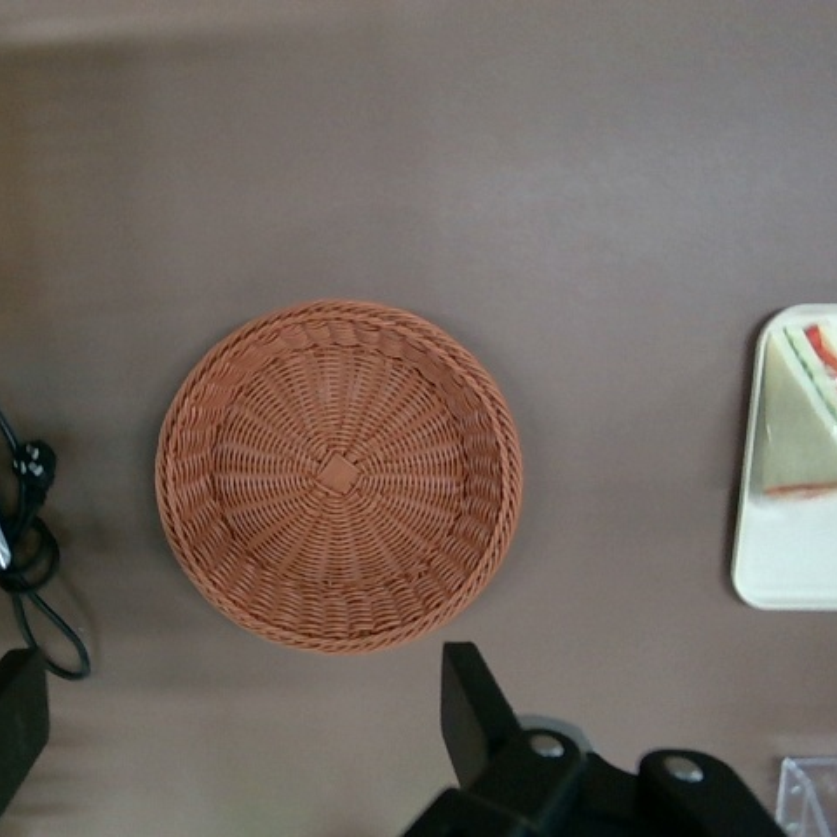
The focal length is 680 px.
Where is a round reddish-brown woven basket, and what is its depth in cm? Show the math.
Location: (340, 454)
Opposite edges: (162, 521), (514, 433)
Size in pixels = √((514 − 162)² + (521 − 433)²) = 363 px
Actual size ≈ 29.2 cm
Distance from the camera = focal length × actual size / size in pixels = 680 × 29.2 / 363 = 54.7 cm
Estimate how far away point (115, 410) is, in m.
0.596
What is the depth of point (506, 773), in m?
0.099
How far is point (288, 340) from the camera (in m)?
0.544
